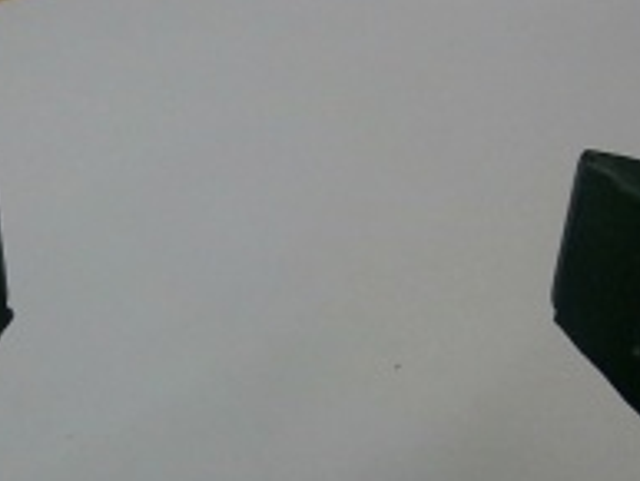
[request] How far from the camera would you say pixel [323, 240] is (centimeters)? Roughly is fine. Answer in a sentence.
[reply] Pixel [323, 240] appears at a camera distance of 26 centimeters.
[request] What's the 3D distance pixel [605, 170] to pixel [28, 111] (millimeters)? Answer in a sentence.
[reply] A straight line from pixel [605, 170] to pixel [28, 111] would be 304 millimeters long.
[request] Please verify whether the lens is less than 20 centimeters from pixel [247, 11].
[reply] No.
